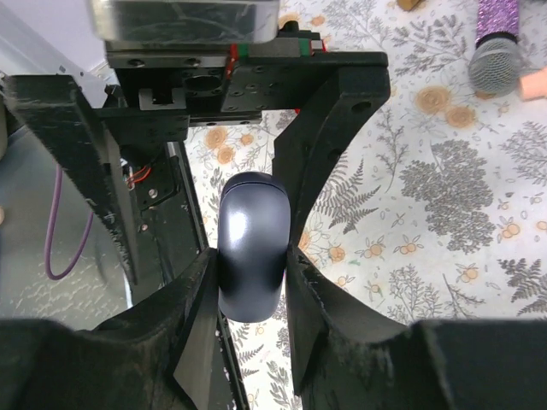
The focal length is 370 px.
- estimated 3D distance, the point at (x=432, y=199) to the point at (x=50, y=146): 0.382 m
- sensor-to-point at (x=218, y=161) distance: 0.550 m
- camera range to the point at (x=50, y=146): 0.132 m
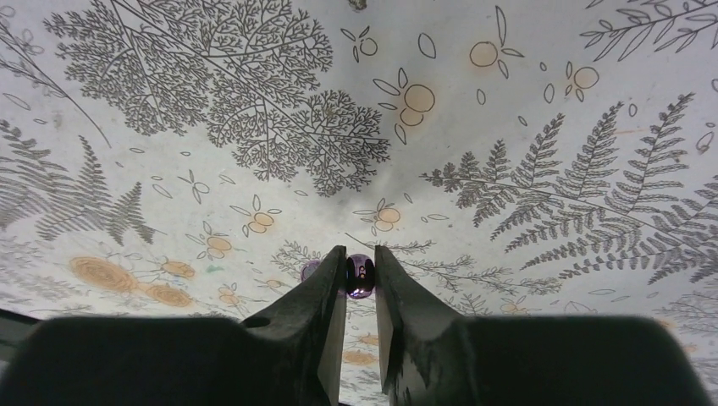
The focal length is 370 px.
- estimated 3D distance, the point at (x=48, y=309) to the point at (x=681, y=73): 0.397 m
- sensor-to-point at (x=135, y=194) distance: 0.173 m
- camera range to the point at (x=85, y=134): 0.150 m
